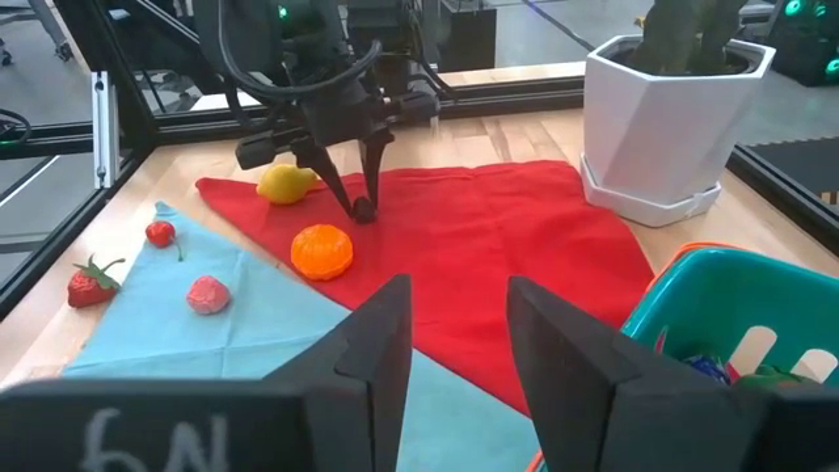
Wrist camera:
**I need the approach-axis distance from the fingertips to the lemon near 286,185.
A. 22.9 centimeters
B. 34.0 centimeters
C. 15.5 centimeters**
B. 34.0 centimeters

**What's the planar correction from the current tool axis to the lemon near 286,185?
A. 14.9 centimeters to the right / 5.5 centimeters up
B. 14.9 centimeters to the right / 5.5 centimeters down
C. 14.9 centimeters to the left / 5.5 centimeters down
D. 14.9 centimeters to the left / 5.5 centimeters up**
C. 14.9 centimeters to the left / 5.5 centimeters down

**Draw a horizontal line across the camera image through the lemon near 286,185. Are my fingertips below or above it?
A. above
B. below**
B. below

